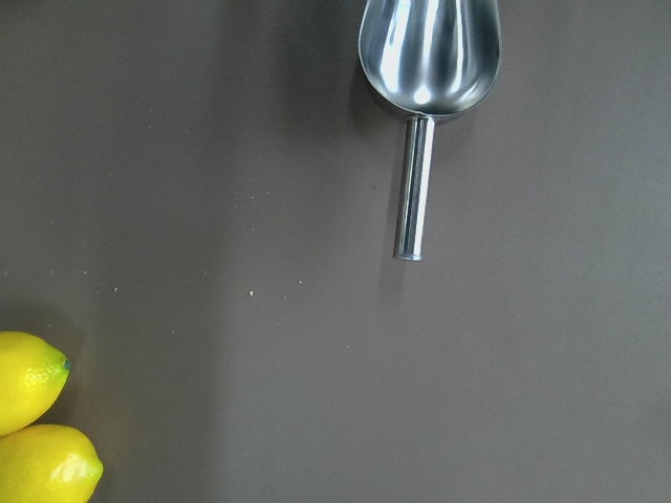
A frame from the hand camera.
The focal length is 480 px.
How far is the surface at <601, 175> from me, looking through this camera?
Approx. 37.7 cm.

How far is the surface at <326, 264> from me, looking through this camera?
Approx. 36.3 cm.

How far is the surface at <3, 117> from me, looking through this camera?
Approx. 34.0 cm.

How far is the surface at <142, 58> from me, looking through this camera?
Approx. 34.5 cm.

